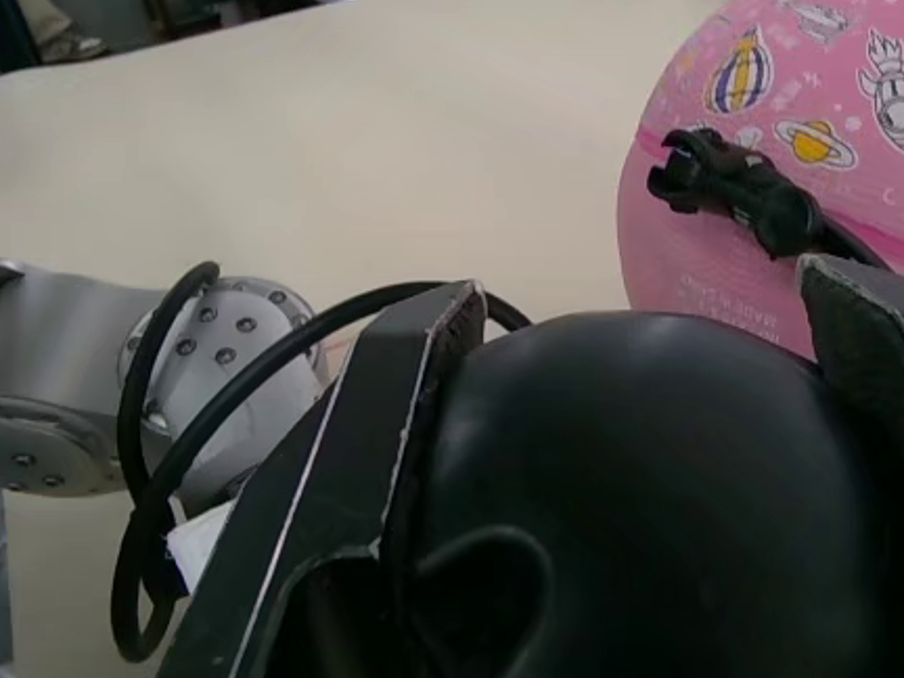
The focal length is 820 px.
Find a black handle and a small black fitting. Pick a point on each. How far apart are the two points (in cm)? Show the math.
Black handle: pixel (626, 526), depth ≈ 6.2 cm
Small black fitting: pixel (729, 183), depth ≈ 18.3 cm
Offset in the image plane ≈ 4.9 cm
Depth offset = 18.3 - 6.2 = 12.1 cm
Distance = √(offset in the image plane² + depth offset²) = √(4.9² + 12.1²) = 13.1 cm
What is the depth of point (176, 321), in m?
0.243
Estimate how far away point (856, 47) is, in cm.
20.3
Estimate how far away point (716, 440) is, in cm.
6.6
